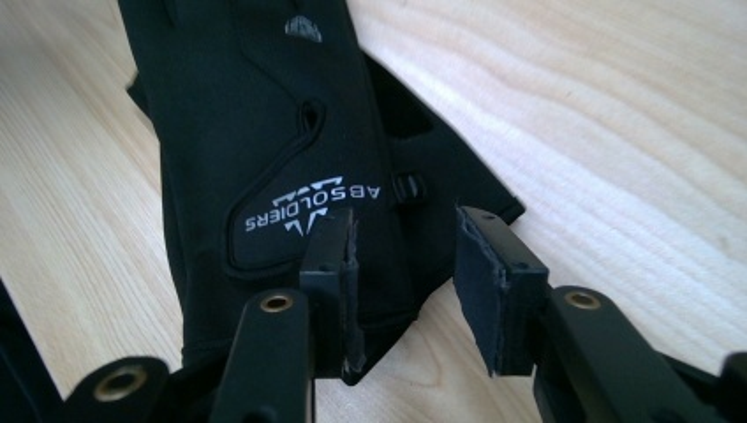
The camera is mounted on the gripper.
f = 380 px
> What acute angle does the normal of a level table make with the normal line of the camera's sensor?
Approx. 20 degrees.
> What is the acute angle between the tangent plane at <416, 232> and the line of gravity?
Approx. 77 degrees.
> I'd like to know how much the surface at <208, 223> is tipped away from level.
Approx. 16 degrees.
